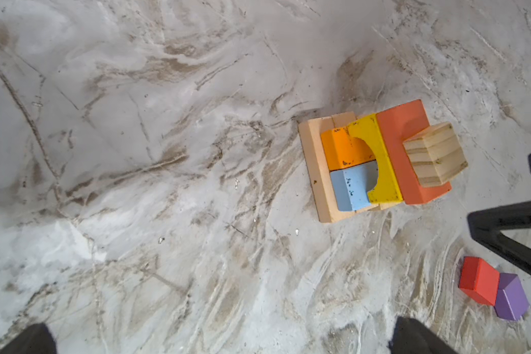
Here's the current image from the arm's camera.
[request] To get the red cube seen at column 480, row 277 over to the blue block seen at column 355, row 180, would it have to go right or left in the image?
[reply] left
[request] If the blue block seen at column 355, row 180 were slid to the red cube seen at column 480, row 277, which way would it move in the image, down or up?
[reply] down
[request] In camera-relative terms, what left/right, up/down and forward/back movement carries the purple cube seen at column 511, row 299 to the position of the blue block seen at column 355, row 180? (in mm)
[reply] 174 left / 111 up / 73 back
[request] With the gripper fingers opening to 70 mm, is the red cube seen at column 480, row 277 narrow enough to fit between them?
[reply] Yes.
